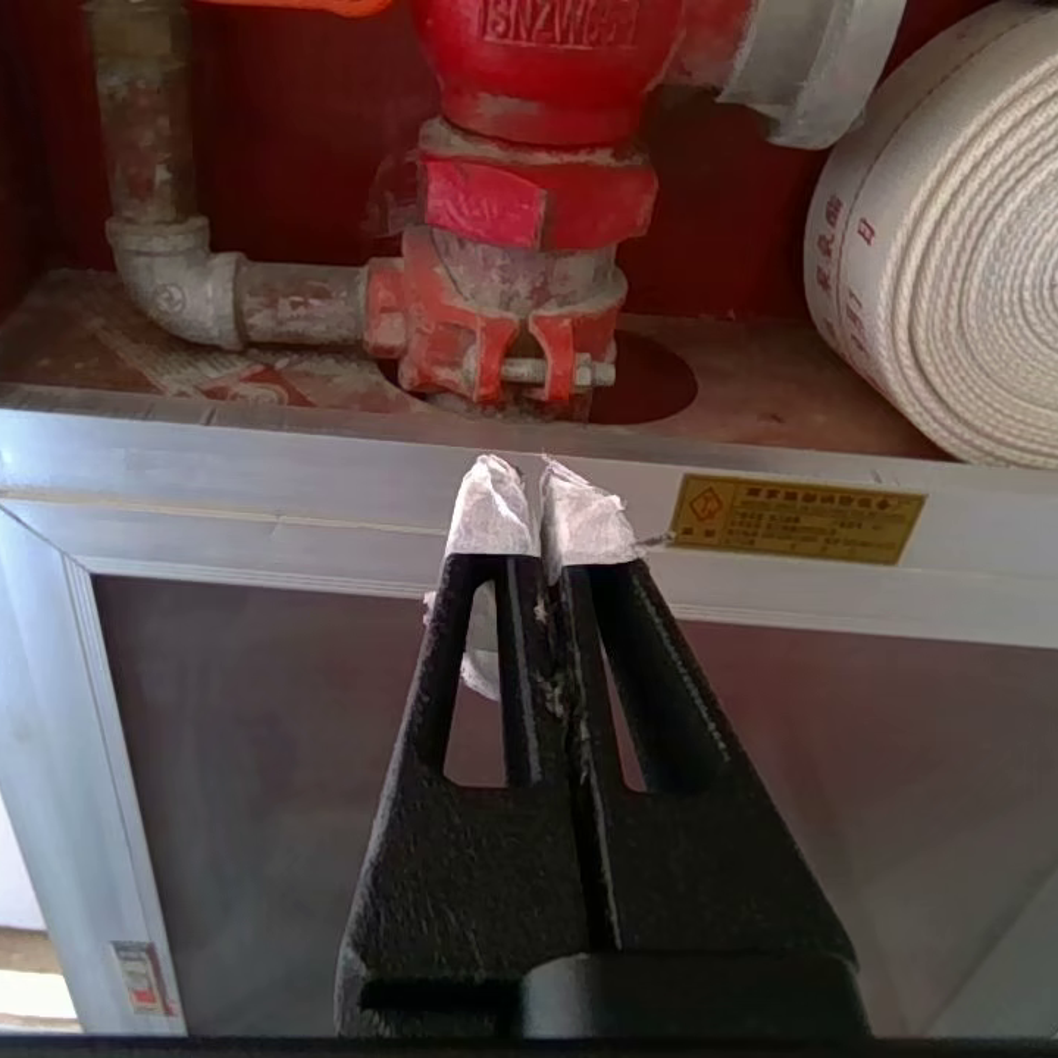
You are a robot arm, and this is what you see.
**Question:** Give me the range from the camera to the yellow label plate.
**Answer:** ~37.2 centimetres

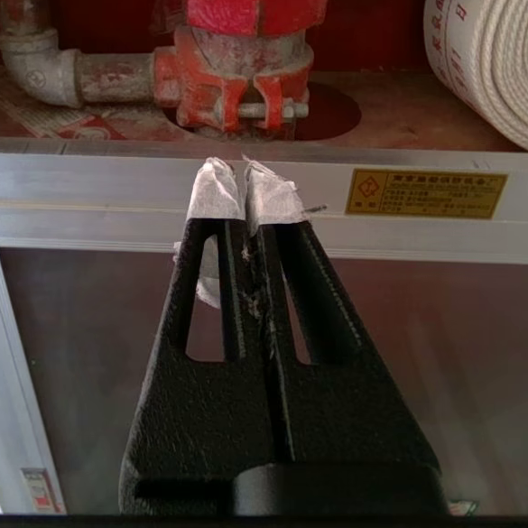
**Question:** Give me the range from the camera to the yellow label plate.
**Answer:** ~36.8 centimetres

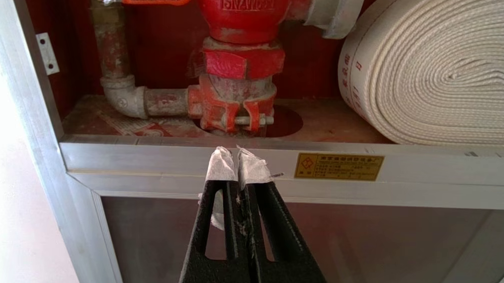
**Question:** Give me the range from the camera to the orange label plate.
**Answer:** ~36.7 centimetres

